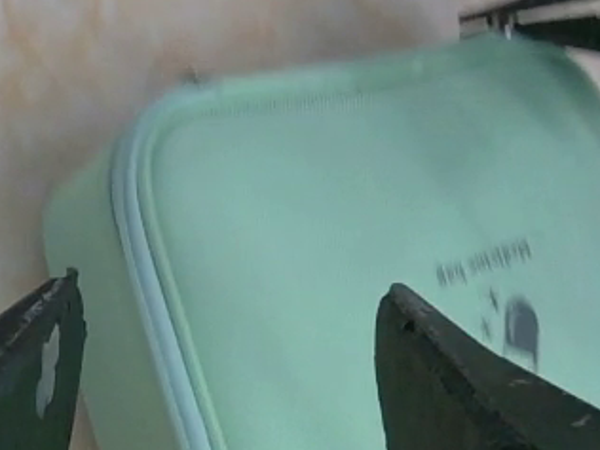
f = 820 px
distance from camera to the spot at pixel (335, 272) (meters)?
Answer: Relative to the camera, the spot at pixel (335, 272) sits at a depth of 0.283 m.
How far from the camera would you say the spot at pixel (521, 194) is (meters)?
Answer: The distance from the camera to the spot at pixel (521, 194) is 0.345 m.
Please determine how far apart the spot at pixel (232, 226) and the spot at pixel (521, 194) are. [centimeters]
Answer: The spot at pixel (232, 226) and the spot at pixel (521, 194) sit about 13.8 cm from each other.
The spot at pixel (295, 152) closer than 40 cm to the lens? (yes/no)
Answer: Yes
